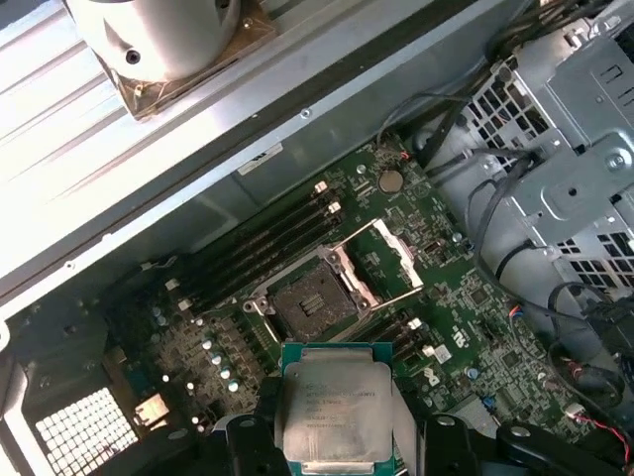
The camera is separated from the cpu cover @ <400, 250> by 13.1 inches.
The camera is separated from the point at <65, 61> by 15.1 inches.
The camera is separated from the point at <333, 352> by 6.4 inches.
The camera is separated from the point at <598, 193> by 10.0 inches.
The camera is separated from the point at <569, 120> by 10.3 inches.
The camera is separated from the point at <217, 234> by 13.3 inches.
